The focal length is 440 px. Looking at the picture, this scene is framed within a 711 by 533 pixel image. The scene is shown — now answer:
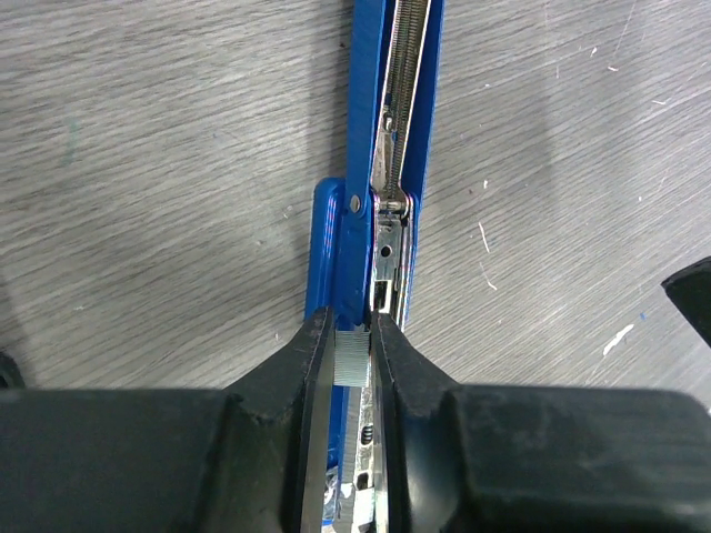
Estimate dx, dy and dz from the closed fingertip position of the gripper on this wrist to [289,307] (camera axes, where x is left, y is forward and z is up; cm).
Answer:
(2.3, 1.7, 0.2)

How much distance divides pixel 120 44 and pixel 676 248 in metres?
0.332

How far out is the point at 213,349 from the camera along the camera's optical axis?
0.157m

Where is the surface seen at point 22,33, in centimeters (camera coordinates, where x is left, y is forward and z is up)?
(8.5, 11.1, 6.0)

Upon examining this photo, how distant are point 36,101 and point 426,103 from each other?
112 millimetres

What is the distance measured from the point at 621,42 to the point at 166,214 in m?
0.228

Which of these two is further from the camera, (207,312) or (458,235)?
(458,235)

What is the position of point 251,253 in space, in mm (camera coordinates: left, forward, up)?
(37, 154, 5)

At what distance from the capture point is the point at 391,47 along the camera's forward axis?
13.3 cm

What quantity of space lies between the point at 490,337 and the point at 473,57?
0.435 ft

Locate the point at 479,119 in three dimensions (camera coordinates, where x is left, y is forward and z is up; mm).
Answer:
(-53, 186, 64)

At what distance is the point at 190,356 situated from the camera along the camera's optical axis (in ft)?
0.505

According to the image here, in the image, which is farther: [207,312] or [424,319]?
[424,319]

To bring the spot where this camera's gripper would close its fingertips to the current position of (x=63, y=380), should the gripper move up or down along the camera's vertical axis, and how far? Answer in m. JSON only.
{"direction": "down", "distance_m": 0.019}

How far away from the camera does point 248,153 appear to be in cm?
14.5

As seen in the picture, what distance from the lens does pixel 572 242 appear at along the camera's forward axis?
23.7cm

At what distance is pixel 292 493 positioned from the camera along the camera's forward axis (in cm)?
6.5

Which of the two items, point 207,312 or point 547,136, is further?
point 547,136

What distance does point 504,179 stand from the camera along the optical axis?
202 mm

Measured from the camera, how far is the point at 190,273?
14.6 cm

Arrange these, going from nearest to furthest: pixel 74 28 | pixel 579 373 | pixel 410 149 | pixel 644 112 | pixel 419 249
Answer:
1. pixel 74 28
2. pixel 410 149
3. pixel 419 249
4. pixel 644 112
5. pixel 579 373

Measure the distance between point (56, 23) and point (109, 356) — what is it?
97mm

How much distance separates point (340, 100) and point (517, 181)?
0.321 feet

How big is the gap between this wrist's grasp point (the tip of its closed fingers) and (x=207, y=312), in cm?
5.0

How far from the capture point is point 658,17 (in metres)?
0.223

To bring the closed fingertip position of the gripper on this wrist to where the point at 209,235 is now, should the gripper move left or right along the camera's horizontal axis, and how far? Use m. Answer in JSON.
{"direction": "left", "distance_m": 0.047}

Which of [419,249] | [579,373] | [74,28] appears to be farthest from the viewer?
[579,373]
